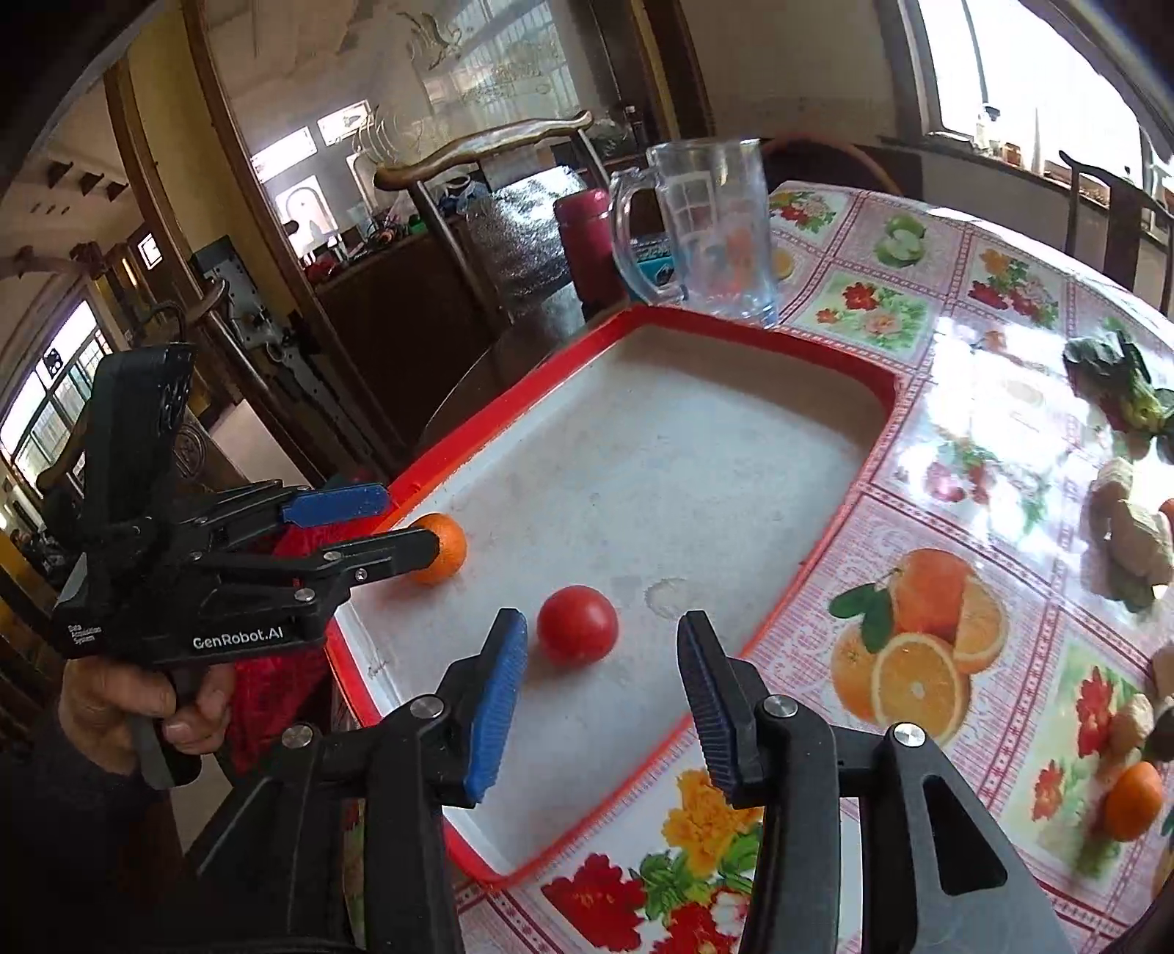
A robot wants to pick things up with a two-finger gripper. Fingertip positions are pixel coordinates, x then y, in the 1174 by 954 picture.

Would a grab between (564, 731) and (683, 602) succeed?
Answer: No

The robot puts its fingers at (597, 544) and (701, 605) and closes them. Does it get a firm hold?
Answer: No

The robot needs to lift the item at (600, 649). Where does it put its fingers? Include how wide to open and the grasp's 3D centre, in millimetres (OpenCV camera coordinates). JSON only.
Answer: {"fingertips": [[531, 673], [638, 602]], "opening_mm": 53, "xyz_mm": [-5, 54, 180]}

